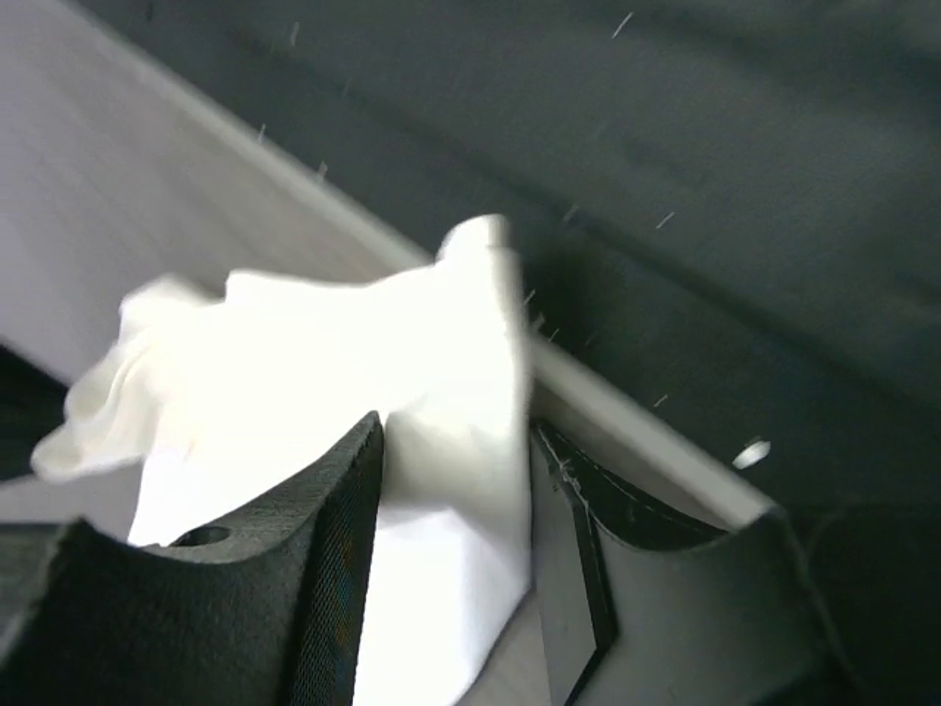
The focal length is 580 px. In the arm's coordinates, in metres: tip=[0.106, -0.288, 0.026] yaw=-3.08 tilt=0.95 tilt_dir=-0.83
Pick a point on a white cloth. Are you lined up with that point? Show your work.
White cloth: pixel (230, 390)
Where the gripper would land, going straight down: (458, 427)
Gap right in the picture ≈ -0.105 m
Gap up in the picture ≈ -0.006 m (measured in the arm's xy plane; from this camera angle, the point appears above the landing spot)
Picture right, in the arm's axes = (cos(yaw), sin(yaw)) = (cos(-3.08), sin(-3.08)) = (-0.998, -0.062)
Picture up, in the arm's axes = (-sin(yaw), cos(yaw)) = (0.062, -0.998)
Move = gap right · picture right + gap up · picture up = -0.105 · (-0.998, -0.062) + (-0.006) · (0.062, -0.998) = (0.104, 0.012) m
New position = tip + move = (0.106, -0.288) + (0.104, 0.012) = (0.210, -0.276) m
Distance to move = √(0.104² + 0.012²) = 0.105 m
Lined up (within 0.02 m)? 0.105 ≥ 0.02, so no
